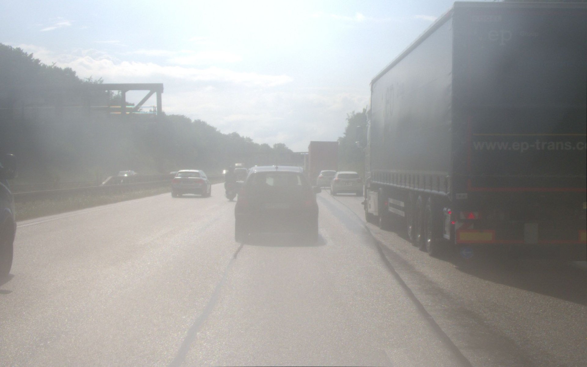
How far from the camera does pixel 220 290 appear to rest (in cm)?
1312

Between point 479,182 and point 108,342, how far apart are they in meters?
7.20

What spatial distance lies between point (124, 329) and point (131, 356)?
1.68 m

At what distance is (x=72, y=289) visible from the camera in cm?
1304

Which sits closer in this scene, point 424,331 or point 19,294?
point 424,331

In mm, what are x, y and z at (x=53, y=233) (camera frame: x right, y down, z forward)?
(-5362, 1203, 23650)

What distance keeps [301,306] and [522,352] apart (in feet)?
10.6

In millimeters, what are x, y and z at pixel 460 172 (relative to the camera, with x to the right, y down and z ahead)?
(2505, -106, 15522)

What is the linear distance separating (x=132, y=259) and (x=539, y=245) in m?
6.57

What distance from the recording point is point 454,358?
8507mm

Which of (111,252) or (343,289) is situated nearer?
(343,289)

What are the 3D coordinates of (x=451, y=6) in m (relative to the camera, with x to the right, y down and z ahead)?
(2.30, -2.48, 15.07)

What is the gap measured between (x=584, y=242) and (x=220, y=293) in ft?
18.6

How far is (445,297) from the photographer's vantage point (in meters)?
12.6

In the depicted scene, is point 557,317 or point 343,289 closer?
point 557,317

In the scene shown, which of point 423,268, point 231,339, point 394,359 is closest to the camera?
point 394,359

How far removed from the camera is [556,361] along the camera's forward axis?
8402mm

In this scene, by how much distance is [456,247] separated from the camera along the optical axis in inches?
595

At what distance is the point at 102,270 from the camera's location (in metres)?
15.3

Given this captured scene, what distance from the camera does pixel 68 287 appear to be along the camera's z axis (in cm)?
1330

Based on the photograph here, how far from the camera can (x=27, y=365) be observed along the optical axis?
801 cm

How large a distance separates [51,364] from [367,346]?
8.60ft

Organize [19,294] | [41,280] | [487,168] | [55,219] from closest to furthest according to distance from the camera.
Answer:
[19,294] → [41,280] → [487,168] → [55,219]
